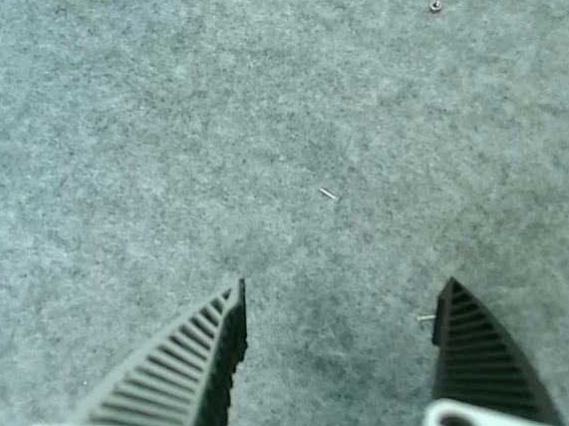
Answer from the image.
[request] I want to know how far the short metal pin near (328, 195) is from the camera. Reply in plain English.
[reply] Looking through the camera, the short metal pin near (328, 195) is about 16.0 cm away.
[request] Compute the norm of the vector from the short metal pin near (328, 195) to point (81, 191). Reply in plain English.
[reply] The distance from the short metal pin near (328, 195) to point (81, 191) is 8.7 cm.
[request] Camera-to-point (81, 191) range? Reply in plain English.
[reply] The depth of point (81, 191) is 16.3 cm.
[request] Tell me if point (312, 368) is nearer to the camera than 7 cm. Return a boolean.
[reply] false
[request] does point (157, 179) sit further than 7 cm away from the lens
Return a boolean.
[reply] true
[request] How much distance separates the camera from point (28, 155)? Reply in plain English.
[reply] The camera is separated from point (28, 155) by 16.6 cm.
